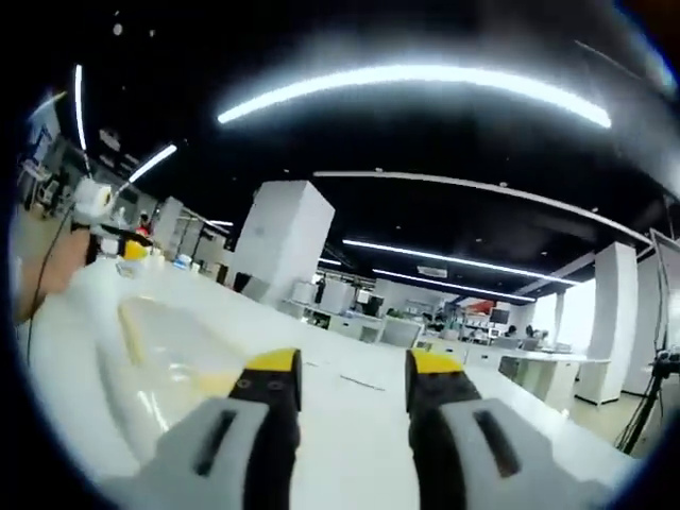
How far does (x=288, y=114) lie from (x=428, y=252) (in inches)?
146.88

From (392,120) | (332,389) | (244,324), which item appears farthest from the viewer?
(392,120)

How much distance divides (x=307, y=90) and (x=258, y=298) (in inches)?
85.07

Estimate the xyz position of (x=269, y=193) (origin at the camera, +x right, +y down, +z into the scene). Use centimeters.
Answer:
(-142.5, -105.3, 360.8)

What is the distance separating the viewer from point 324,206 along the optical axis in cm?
393.4

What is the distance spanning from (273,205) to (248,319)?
10.114ft

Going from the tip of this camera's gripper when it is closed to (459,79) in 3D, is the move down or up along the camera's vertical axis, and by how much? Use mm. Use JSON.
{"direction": "up", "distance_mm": 1509}

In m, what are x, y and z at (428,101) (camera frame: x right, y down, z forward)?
(0.746, -1.484, 1.708)

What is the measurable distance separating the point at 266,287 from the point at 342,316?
3.247 ft

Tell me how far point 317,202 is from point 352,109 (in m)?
1.89

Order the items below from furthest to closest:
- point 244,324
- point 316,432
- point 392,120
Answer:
point 392,120
point 244,324
point 316,432

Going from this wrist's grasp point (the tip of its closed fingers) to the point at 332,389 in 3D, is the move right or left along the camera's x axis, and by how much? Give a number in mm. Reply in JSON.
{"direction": "left", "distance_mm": 47}

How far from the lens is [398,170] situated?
2790mm

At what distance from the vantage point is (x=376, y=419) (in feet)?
0.88

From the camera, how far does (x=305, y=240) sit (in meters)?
3.54

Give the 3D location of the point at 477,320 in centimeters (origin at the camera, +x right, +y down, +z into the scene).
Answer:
(299.7, 156.5, 457.3)

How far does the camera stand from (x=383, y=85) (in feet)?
5.55

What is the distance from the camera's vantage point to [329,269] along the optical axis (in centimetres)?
528.5

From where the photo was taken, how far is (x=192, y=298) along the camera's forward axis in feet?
2.16

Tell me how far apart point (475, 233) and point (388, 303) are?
2.50 meters

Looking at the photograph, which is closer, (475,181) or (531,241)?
(475,181)

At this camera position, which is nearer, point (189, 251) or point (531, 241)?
point (531, 241)

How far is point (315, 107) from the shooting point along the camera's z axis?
7.015 ft

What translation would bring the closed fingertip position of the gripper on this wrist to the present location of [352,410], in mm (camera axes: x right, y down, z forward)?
(-10, 184, 155)

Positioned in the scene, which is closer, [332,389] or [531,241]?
[332,389]

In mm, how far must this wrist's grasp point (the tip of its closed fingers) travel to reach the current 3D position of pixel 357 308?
4907

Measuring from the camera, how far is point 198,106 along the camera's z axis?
2112 mm
